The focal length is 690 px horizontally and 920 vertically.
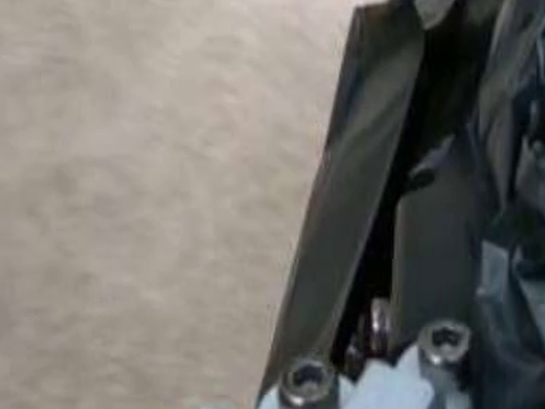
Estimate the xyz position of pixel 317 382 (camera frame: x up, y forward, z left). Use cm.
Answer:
(-1.8, 9.6, -0.6)

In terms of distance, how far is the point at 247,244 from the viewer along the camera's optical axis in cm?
45.6

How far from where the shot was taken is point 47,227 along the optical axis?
44.8 cm

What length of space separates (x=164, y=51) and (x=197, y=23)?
1.22 inches

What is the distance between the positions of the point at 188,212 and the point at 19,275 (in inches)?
3.81

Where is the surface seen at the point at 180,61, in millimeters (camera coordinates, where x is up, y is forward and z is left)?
(76, 514, 62)

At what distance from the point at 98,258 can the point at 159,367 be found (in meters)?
0.07

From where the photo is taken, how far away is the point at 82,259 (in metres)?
0.44

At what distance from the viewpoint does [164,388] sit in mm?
410

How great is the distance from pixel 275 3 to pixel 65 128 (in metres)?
0.17

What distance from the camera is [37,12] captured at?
1.694 ft

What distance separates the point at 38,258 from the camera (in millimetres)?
438

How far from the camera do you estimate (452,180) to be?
0.386 ft

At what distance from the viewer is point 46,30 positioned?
509 millimetres

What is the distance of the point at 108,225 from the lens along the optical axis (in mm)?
453

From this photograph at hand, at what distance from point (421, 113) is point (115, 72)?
389 mm

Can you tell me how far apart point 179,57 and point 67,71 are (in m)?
0.07

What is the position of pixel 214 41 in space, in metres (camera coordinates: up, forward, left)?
(0.090, 0.526, 0.040)
